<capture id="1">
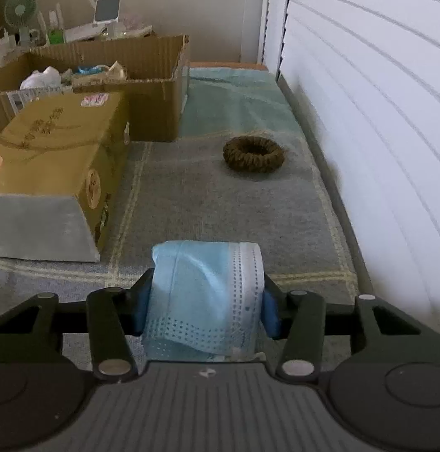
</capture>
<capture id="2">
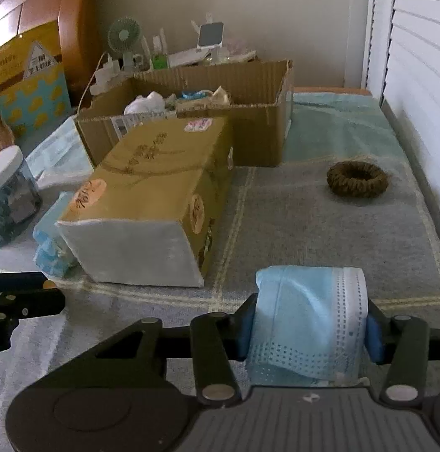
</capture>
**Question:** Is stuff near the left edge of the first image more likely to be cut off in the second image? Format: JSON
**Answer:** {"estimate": "no"}

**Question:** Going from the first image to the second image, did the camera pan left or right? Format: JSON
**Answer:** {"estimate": "left"}

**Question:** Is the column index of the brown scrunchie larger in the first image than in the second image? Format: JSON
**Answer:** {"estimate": "no"}

